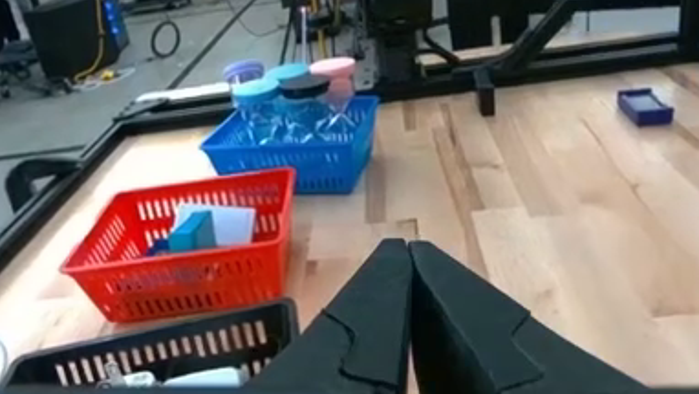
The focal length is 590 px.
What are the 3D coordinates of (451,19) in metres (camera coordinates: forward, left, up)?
(1.014, -0.177, 0.310)

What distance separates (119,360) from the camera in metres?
0.33

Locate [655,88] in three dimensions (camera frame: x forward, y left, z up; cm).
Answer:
(63.7, -33.6, 11.8)

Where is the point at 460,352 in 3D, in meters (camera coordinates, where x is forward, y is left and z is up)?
(0.072, -0.013, -0.018)

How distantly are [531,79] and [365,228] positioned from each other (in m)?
0.35

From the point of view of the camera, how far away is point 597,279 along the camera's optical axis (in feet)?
1.27

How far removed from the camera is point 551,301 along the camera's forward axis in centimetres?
37.7

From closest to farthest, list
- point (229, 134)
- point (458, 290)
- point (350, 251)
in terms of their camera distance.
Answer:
point (458, 290)
point (350, 251)
point (229, 134)

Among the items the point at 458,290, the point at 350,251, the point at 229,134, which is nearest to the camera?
the point at 458,290

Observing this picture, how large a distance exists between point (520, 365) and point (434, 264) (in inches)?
1.27

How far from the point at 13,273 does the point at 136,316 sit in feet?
0.50

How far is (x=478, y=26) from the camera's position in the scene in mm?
1009

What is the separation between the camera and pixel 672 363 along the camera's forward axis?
1.062 ft

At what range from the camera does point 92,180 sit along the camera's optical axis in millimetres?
643

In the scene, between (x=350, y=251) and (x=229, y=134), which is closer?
(x=350, y=251)

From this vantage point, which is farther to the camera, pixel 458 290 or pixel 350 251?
pixel 350 251

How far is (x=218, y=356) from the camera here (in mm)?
344

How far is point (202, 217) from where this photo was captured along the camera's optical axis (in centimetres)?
44.9

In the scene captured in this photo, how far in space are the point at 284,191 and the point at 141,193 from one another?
117mm

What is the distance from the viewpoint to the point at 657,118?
0.56 metres

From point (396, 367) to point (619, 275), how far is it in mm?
368

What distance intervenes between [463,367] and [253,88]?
0.50 metres
